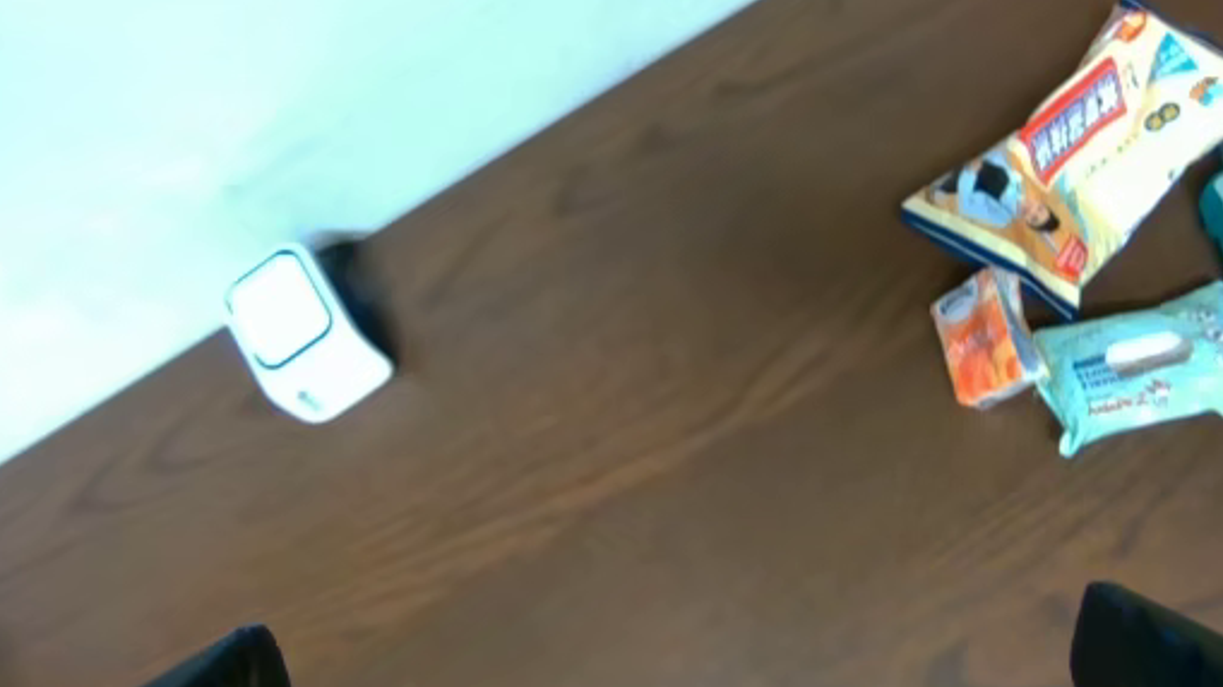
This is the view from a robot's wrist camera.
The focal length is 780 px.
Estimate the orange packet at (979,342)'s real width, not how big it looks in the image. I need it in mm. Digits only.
52
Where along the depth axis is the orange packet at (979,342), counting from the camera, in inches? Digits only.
19.1
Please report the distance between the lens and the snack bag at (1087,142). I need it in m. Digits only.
0.501
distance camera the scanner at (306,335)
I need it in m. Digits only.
0.605
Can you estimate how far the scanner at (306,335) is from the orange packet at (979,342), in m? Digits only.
0.488
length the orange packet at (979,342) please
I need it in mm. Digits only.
80
